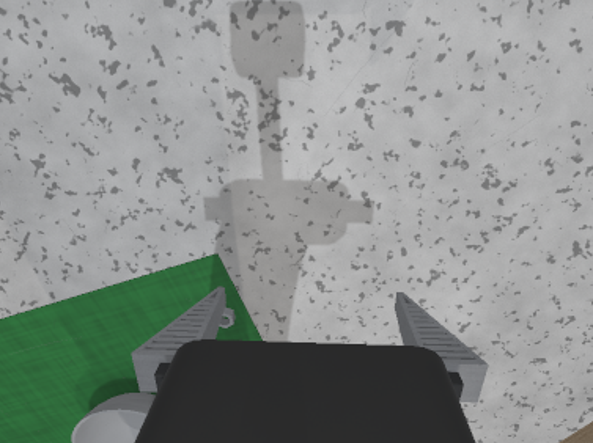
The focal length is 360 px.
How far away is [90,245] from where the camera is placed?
316mm

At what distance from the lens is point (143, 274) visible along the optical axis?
0.328 m

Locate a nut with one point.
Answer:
(230, 318)

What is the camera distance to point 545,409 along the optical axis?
39.7 cm

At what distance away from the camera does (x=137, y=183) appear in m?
0.287

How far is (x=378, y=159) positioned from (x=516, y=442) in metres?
0.386

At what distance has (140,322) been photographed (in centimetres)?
35.3

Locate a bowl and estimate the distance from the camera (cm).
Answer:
[110,432], 40.8 cm

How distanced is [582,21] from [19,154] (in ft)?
1.369

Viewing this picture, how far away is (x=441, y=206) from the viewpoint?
0.288 m

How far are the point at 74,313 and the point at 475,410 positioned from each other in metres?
0.423

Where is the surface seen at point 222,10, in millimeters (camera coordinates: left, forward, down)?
(49, 226, -141)

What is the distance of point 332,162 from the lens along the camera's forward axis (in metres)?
0.273

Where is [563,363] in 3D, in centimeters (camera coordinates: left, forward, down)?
(-27.1, 36.5, 14.2)

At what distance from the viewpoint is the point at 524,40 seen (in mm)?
228
